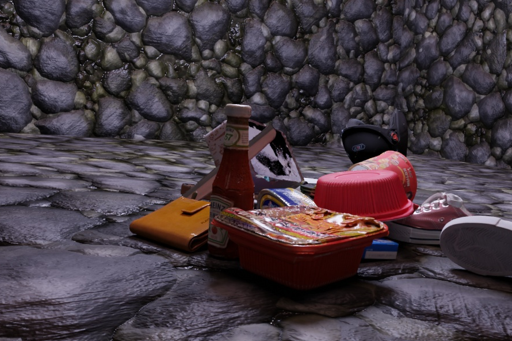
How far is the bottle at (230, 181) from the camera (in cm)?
71.2
